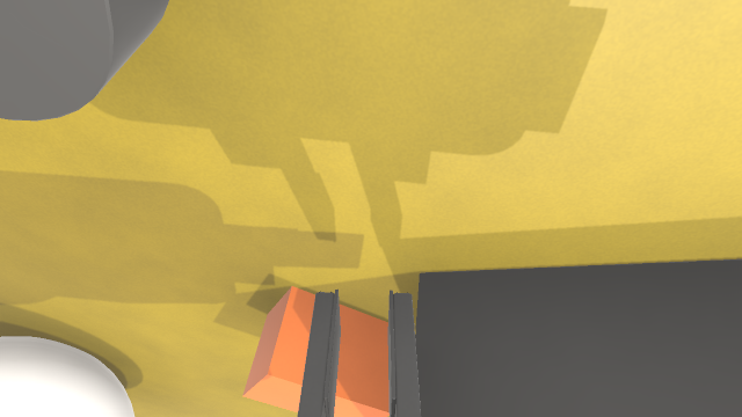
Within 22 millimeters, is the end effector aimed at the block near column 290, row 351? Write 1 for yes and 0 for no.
0
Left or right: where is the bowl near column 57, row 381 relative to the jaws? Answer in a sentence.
To center on the bowl, the arm must translate left.
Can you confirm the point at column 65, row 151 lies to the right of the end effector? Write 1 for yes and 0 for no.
0
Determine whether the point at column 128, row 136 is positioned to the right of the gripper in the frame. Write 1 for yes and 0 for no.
0
